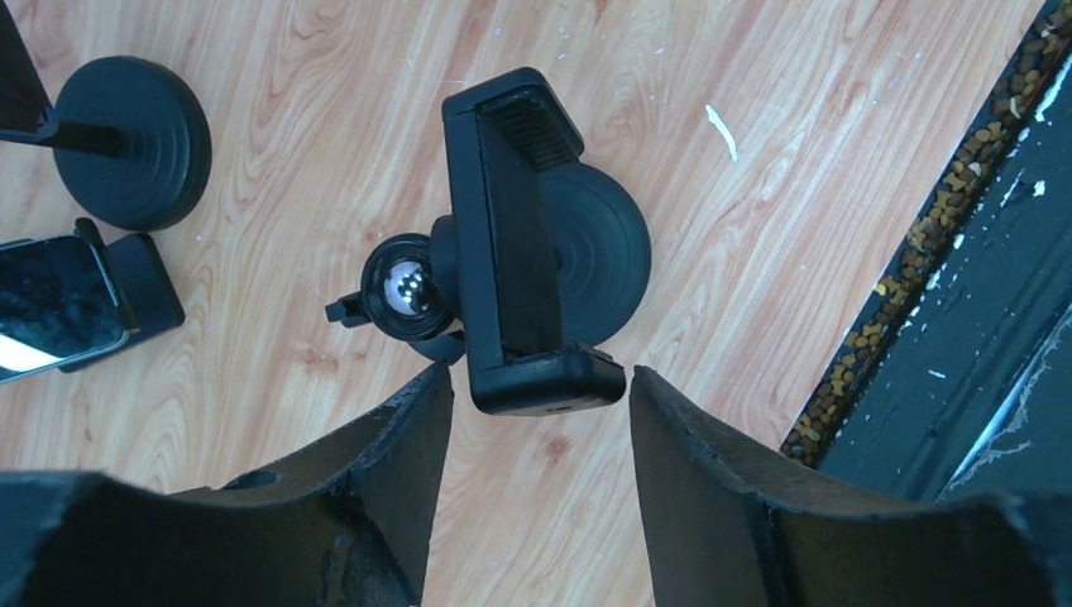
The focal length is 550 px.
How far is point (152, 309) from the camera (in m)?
0.372
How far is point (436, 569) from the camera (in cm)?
37.2
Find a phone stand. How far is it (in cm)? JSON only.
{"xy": [124, 127], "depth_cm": 35.0}
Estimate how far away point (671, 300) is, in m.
0.317
